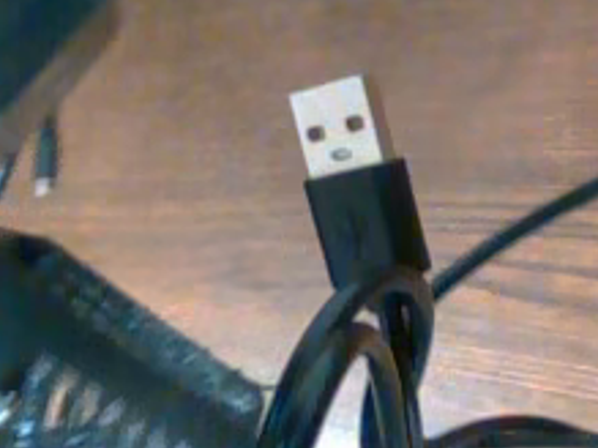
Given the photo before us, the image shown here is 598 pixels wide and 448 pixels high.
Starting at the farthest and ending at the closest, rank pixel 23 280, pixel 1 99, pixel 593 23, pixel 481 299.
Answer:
pixel 481 299
pixel 593 23
pixel 1 99
pixel 23 280

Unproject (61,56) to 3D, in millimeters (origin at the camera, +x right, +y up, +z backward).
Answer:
(-48, 34, -175)

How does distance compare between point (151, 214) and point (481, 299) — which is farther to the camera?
point (151, 214)

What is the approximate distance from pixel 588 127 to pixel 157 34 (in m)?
0.214

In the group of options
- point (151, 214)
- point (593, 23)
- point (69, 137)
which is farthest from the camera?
point (69, 137)

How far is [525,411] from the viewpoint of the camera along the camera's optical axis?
28.9 cm

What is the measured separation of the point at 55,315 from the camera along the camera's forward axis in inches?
5.79

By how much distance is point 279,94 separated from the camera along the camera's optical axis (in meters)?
0.361

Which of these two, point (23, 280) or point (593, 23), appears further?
point (593, 23)

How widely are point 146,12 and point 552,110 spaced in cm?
21.3

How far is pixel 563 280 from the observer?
0.282 metres

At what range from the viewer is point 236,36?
1.236ft

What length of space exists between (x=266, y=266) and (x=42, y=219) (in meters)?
0.161

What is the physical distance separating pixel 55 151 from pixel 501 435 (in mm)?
276

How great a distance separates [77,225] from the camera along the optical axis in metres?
0.446

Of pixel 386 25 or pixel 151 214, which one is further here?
pixel 151 214

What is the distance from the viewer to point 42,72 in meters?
0.172

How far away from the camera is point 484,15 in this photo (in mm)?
301

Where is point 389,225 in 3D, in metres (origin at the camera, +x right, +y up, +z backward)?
(0.012, 0.000, -0.124)

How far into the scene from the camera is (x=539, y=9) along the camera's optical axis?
28.8 cm

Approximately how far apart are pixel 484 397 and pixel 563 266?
52mm

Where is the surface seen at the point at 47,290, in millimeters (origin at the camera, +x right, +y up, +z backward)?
(-42, -11, -146)

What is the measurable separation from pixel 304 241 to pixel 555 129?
11.0cm
